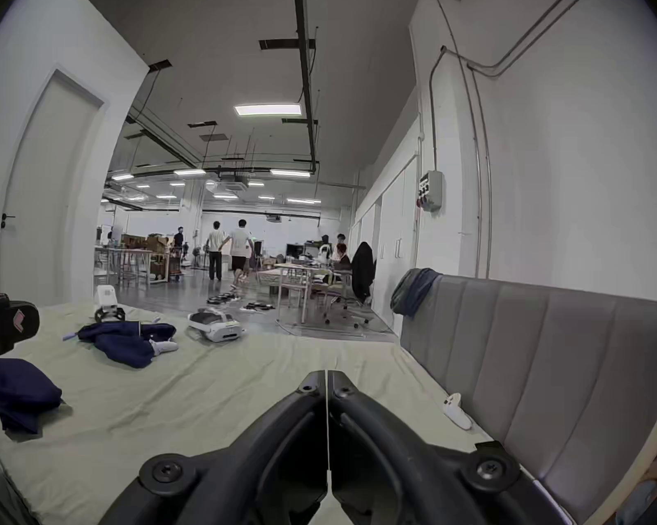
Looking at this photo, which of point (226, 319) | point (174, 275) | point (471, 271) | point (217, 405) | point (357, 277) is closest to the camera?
point (217, 405)

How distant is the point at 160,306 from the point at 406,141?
4.49 metres

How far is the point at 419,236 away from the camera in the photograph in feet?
8.41

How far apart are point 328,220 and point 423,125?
405.3 centimetres

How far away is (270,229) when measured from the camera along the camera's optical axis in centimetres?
627.3

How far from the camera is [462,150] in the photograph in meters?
1.71

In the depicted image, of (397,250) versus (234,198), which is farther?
(234,198)

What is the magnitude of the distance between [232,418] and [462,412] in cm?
57.9

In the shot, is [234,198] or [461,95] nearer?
[461,95]

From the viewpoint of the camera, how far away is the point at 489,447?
332mm

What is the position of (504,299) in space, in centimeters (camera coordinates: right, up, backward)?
(42.9, -8.5, -46.0)

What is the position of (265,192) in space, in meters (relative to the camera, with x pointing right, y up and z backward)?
(-1.775, 1.999, -6.314)

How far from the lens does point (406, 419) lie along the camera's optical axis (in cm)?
49.1

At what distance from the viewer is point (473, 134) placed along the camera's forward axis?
5.597ft

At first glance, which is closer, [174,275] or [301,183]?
[174,275]

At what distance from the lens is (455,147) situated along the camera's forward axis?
5.862 feet

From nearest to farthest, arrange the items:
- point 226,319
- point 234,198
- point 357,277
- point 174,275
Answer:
point 226,319 → point 357,277 → point 174,275 → point 234,198

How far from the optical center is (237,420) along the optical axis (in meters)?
0.42

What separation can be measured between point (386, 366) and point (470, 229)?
4.797ft

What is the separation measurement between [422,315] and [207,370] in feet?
2.72

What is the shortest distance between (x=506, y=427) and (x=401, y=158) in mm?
3826

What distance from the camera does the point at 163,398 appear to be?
1.376 ft

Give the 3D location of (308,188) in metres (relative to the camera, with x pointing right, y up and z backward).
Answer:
(-0.569, 2.086, -6.351)
